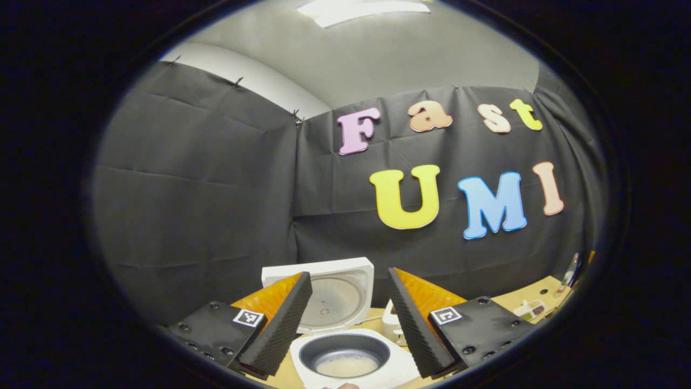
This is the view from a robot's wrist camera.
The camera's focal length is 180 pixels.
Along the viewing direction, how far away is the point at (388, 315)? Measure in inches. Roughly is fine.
17 inches.
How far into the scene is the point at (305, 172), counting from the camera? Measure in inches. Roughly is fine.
46 inches.
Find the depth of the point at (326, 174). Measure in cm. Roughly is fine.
107 centimetres.
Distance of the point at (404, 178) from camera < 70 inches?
Yes.
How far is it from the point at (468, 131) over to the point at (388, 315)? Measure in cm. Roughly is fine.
101 centimetres.
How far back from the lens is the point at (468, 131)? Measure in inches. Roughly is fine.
27 inches.
